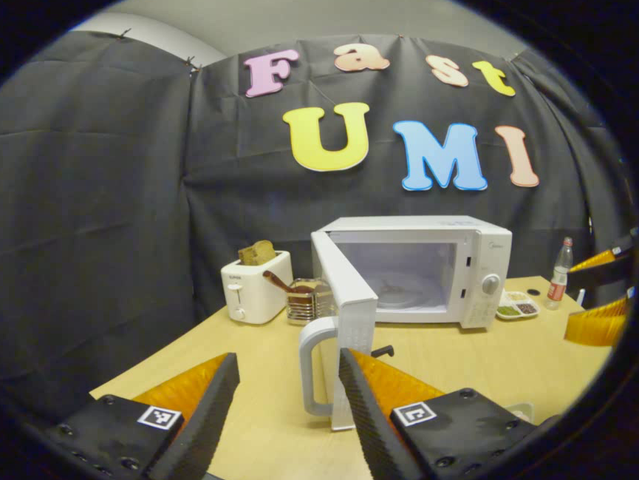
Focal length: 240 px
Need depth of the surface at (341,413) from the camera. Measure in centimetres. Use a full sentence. The surface at (341,413) has a depth from the camera of 17.7 centimetres.
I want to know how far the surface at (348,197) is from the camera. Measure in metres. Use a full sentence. From where the picture was taken, the surface at (348,197) is about 0.908 metres away.
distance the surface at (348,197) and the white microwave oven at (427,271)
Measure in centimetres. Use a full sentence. The surface at (348,197) and the white microwave oven at (427,271) are 43.4 centimetres apart.
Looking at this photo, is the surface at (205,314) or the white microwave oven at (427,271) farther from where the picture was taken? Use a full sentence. Given the surface at (205,314) and the white microwave oven at (427,271), the farther one from the lens is the surface at (205,314).
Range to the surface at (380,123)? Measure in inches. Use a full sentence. In camera coordinates, the surface at (380,123) has a depth of 32.9 inches.
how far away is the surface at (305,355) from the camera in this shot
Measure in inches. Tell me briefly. The surface at (305,355) sits 7.9 inches from the camera.
